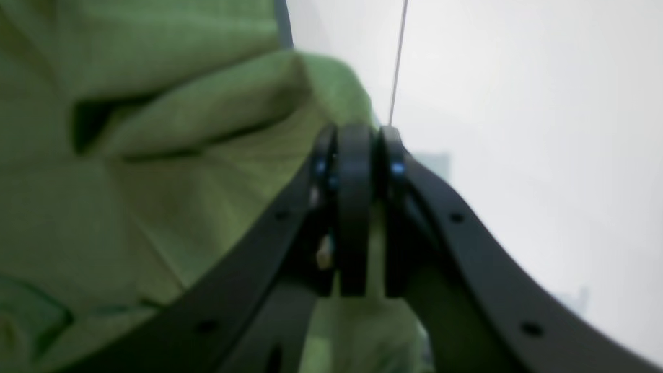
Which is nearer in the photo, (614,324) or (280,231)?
(280,231)

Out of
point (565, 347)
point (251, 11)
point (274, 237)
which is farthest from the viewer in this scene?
point (251, 11)

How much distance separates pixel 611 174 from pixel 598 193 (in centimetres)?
1.0

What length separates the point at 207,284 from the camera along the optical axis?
0.219 ft

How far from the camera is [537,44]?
159 mm

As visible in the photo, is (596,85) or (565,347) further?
(596,85)

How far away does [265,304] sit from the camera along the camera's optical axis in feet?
0.208

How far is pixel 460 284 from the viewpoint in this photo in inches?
2.54

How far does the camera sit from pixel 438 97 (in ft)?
0.562

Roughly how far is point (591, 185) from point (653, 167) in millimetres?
28

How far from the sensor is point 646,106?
0.514ft

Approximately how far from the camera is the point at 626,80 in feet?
0.511

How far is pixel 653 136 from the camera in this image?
159mm

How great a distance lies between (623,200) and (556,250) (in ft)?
0.122

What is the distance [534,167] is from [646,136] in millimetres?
49

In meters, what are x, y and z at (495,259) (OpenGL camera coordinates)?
(0.029, -0.013, -0.068)

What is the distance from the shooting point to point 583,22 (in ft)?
0.505

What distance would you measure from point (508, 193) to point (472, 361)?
0.130 m

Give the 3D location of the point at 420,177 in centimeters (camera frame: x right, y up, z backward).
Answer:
(2.2, 0.2, -9.3)

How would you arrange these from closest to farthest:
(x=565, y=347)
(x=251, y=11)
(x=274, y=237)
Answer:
(x=565, y=347), (x=274, y=237), (x=251, y=11)

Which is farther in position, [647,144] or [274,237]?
[647,144]

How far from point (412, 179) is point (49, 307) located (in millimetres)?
194

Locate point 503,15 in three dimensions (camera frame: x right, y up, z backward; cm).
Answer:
(7.2, 7.1, -15.9)
